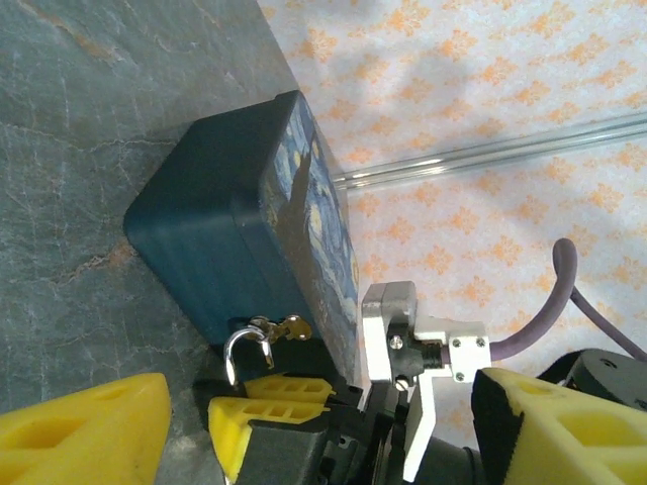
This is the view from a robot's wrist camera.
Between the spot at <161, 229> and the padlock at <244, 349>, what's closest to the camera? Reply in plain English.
Depth-wise, of the spot at <161, 229> and the padlock at <244, 349>, the nearer is the spot at <161, 229>.

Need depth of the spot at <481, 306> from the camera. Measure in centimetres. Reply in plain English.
The z-distance from the camera to the spot at <481, 306> is 71.8 centimetres.

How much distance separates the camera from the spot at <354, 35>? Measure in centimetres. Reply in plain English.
The spot at <354, 35> appears at a camera distance of 53.8 centimetres.

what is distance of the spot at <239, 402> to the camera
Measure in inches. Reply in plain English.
From where the picture was taken, the spot at <239, 402> is about 8.2 inches away.

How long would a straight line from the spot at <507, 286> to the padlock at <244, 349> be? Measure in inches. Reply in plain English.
The spot at <507, 286> and the padlock at <244, 349> are 24.5 inches apart.

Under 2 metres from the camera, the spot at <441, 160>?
Yes

